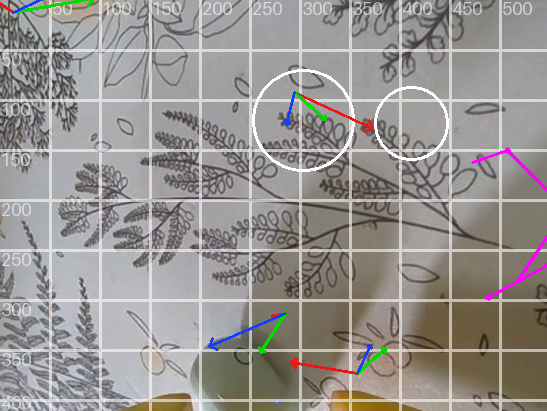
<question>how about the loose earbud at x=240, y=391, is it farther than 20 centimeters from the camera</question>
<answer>Nope</answer>
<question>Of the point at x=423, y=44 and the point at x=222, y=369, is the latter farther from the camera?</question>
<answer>Yep</answer>
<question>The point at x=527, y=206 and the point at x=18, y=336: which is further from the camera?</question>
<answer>point at x=18, y=336</answer>
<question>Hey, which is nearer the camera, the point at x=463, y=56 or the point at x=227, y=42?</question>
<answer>point at x=463, y=56</answer>
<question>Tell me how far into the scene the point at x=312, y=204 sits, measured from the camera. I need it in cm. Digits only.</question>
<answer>9.5</answer>
